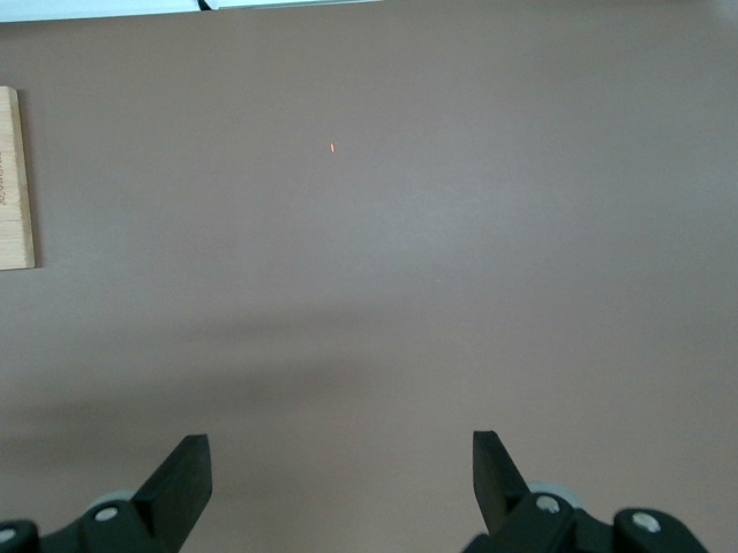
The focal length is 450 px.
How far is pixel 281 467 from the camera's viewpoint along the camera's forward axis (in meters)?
0.621

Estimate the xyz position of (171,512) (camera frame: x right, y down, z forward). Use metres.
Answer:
(-0.054, 0.064, 0.120)

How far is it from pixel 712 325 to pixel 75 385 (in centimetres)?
89.5

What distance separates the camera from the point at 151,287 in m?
0.608

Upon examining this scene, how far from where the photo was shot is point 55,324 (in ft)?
1.991

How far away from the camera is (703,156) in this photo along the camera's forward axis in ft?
2.022

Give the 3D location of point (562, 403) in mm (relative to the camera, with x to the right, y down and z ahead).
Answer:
(268, 177, 626)

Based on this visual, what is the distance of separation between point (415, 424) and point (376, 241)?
0.261 meters

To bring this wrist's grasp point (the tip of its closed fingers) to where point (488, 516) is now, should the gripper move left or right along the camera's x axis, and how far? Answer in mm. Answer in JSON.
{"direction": "right", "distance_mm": 45}

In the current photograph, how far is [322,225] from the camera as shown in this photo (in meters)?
0.610

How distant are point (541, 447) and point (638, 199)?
0.373m

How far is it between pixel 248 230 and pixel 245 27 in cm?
27.6

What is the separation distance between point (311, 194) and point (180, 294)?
0.226 meters

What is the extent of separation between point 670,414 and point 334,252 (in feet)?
1.732

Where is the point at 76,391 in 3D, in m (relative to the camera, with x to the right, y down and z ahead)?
(-0.408, 0.156, 0.611)

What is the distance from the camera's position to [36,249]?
601mm

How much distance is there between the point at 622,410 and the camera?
2.059 ft

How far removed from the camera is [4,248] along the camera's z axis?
1.919 ft

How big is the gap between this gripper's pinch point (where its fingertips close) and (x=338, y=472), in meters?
0.507

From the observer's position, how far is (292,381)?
0.617 m

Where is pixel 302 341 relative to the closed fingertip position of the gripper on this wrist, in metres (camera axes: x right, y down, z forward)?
(-0.084, 0.027, 0.451)

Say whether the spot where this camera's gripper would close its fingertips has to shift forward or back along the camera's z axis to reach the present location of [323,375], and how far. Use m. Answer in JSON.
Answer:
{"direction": "forward", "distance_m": 0.454}
